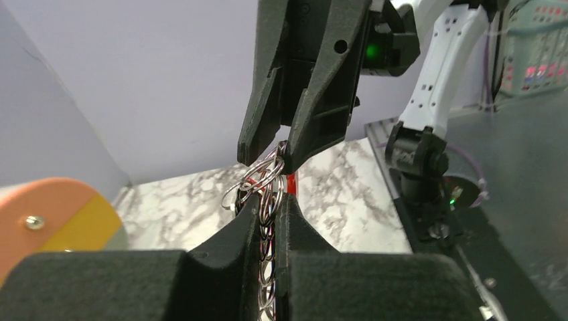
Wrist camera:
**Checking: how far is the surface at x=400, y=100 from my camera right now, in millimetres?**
763 millimetres

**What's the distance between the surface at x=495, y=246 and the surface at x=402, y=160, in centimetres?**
18.0 centimetres

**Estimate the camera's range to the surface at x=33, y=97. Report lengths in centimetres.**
66.3 centimetres

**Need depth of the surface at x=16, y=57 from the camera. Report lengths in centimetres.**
64.5 centimetres

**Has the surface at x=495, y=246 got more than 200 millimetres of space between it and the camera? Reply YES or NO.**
YES

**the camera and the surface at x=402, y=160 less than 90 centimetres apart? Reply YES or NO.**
YES

